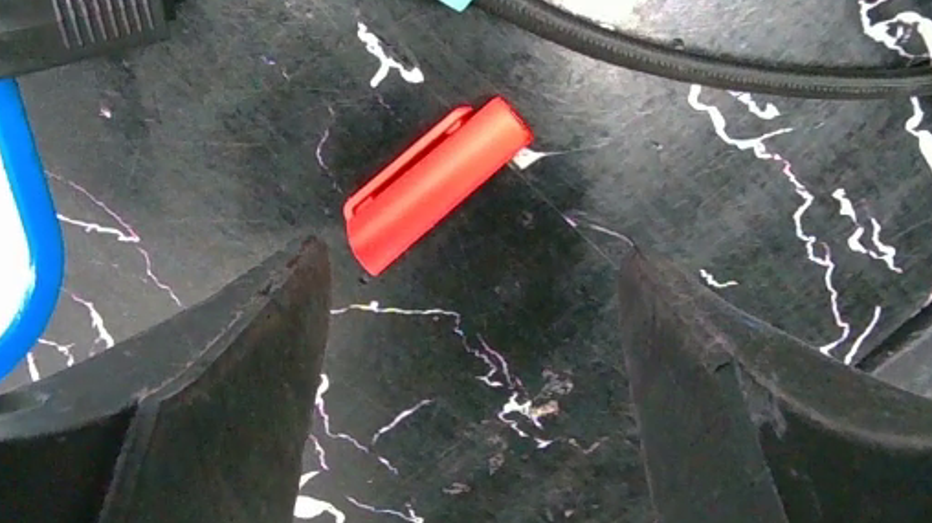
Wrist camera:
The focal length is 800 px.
In camera coordinates, the red marker at (477, 138) has a depth of 148 mm.
To grasp the red marker at (477, 138), the gripper must open about 14 mm.
Along its longest axis, the red marker at (477, 138) measures 40 mm.
